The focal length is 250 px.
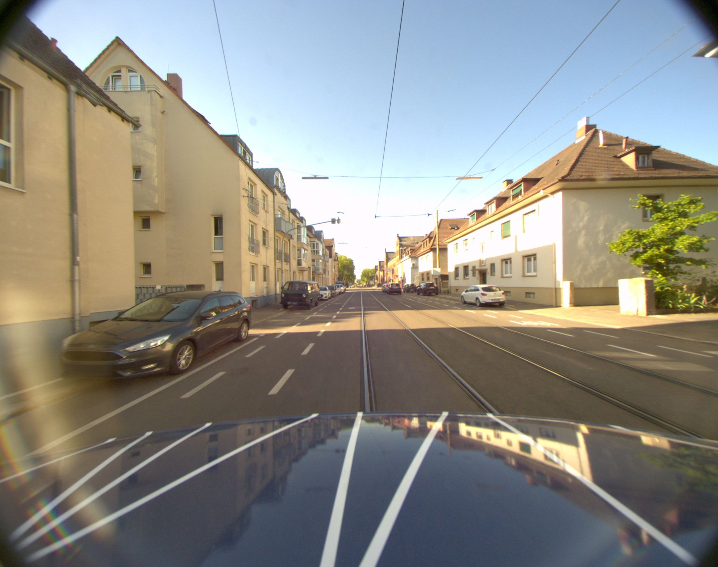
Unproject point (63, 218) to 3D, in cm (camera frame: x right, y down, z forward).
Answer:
(-698, -160, 593)

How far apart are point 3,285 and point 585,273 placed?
2162cm

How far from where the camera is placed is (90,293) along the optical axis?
7.08 m

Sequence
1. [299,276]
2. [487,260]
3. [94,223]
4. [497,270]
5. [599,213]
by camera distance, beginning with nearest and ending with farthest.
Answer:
[94,223] → [599,213] → [497,270] → [487,260] → [299,276]

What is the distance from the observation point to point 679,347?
688 centimetres

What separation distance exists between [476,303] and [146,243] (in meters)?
20.5

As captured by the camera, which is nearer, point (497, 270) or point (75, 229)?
point (75, 229)

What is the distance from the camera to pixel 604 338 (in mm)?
7873

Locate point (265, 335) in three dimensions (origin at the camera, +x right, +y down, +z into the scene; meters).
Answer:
(-3.28, 1.71, 8.73)

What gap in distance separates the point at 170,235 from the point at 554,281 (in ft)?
73.6

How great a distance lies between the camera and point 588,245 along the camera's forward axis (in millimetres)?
14046

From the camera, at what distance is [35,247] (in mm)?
5413

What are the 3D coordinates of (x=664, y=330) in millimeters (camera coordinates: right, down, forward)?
(10257, 1493, 8502)

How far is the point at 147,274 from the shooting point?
48.8 feet

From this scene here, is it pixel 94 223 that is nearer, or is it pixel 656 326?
pixel 94 223

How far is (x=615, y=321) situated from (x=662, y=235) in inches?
147

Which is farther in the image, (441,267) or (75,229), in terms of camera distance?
(441,267)

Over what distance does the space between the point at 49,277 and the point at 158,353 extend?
158 inches

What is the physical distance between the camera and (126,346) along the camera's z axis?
165 inches

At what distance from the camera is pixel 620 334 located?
28.2 feet

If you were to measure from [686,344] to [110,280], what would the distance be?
16.8m

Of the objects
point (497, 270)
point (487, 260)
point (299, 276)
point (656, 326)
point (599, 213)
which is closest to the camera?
point (656, 326)

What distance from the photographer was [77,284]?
6.24 metres
